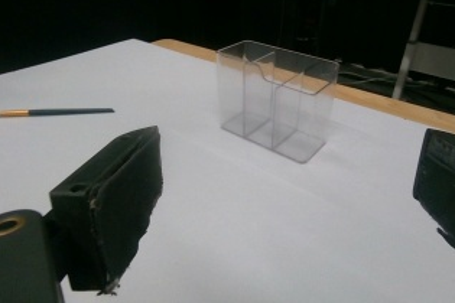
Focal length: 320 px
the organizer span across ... 0.133 meters
